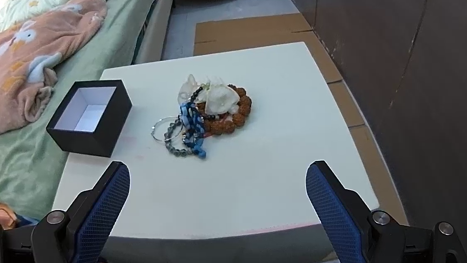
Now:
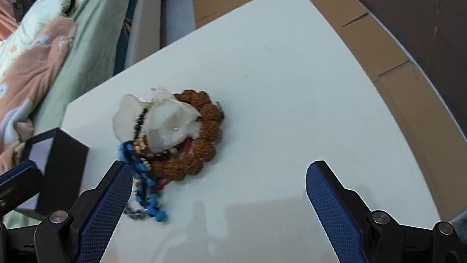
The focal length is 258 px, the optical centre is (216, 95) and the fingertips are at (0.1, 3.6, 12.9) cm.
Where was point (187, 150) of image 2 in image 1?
[227, 118]
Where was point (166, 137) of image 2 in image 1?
[215, 107]
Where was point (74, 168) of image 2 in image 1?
[120, 116]
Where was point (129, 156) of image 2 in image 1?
[190, 111]
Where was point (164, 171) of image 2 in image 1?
[211, 127]
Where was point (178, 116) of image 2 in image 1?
[227, 96]
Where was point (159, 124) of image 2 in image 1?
[214, 98]
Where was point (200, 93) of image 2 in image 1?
[241, 89]
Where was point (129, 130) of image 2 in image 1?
[187, 97]
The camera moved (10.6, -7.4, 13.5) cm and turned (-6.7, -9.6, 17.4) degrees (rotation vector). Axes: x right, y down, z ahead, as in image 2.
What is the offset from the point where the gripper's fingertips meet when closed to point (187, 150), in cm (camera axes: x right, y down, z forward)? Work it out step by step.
In image 1: (227, 118)
Lens distortion: small
With the camera's turn undone = (227, 118) rotated by (6.7, 9.6, -17.4) degrees = (272, 77)
Parallax in x = 272 - 187 = 85 px
Pixels from centre = 272 - 216 = 56 px
Depth = (focal length * move right - pixels from centre * move ahead) / parallax = (258 * 10.6 - 56 * 13.5) / 85 = (2734.8 - 756) / 85 = 1978.8 / 85 = 23.3 cm
Right of the camera = (x - centre x) * depth / focal length = (187 - 216) * 23.3 / 258 = -2.6 cm
Down from the camera = (y - centre y) * depth / focal length = (150 - 95) * 23.3 / 258 = 5.0 cm
Offset = (right, down, depth) - fingertips = (-2.6, 5.0, 23.3) - (0.1, 3.6, 12.9) = (-2.7, 1.4, 10.4) cm
Would the fingertips close on that exact spot? no
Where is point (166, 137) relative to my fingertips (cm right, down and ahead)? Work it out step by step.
In image 1: (215, 107)
Lens distortion: small
With the camera's turn undone = (215, 107) rotated by (6.7, 9.6, -17.4) degrees = (257, 70)
Parallax in x = 257 - 166 = 91 px
Pixels from centre = 257 - 216 = 41 px
Depth = (focal length * move right - pixels from centre * move ahead) / parallax = (258 * 10.6 - 41 * 13.5) / 91 = (2734.8 - 553.5) / 91 = 2181.3 / 91 = 24.0 cm
Right of the camera = (x - centre x) * depth / focal length = (166 - 216) * 24.0 / 258 = -4.7 cm
Down from the camera = (y - centre y) * depth / focal length = (137 - 95) * 24.0 / 258 = 3.9 cm
Offset = (right, down, depth) - fingertips = (-4.7, 3.9, 24.0) - (0.1, 3.6, 12.9) = (-4.8, 0.3, 11.1) cm
Would the fingertips close on that exact spot? no
